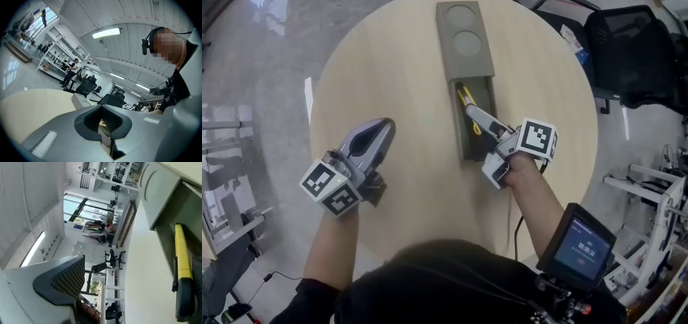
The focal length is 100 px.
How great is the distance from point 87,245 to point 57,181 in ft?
8.522

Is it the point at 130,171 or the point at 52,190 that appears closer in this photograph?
the point at 130,171

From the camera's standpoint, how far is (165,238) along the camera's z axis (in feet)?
0.513

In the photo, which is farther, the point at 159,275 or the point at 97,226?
the point at 97,226

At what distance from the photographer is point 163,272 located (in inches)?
8.52

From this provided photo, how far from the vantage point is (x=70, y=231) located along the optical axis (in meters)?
5.269

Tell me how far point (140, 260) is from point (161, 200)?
0.882 feet

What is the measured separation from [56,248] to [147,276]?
4.767 m

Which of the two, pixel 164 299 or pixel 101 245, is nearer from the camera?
pixel 164 299

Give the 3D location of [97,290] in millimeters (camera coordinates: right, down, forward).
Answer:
(-199, 1786, 4035)

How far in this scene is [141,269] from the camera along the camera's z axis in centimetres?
34.6

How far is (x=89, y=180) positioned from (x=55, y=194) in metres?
5.167

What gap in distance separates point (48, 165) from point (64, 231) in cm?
290.8

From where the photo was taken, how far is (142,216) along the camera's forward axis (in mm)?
405

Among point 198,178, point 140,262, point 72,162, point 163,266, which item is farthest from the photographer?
point 72,162

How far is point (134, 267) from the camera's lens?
1.353ft

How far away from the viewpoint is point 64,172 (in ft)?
9.487

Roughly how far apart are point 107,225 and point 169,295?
17.300ft

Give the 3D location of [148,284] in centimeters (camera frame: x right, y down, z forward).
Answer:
(12.8, 12.9, 28.3)

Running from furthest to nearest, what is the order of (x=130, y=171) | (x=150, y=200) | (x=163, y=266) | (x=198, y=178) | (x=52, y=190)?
(x=52, y=190)
(x=130, y=171)
(x=163, y=266)
(x=150, y=200)
(x=198, y=178)

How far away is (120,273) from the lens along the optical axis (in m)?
3.960

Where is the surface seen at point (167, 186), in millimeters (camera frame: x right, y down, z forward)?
(104, -88, 119)

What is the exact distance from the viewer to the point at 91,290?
13.174 feet
